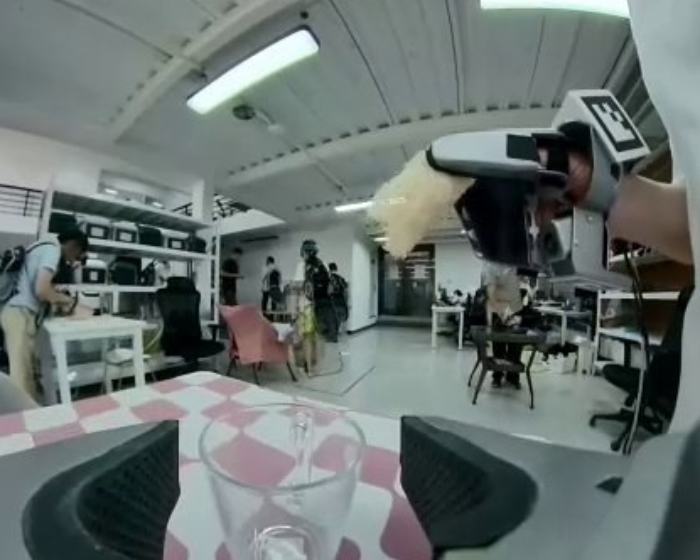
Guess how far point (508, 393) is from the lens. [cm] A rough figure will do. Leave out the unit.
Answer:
234
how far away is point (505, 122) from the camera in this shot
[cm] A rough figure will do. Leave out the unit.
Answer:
240
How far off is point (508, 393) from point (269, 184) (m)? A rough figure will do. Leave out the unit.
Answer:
4.41
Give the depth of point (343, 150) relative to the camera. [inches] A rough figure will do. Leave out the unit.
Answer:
118
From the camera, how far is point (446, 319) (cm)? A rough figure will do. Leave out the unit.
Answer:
620
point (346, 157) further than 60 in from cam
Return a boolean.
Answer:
true
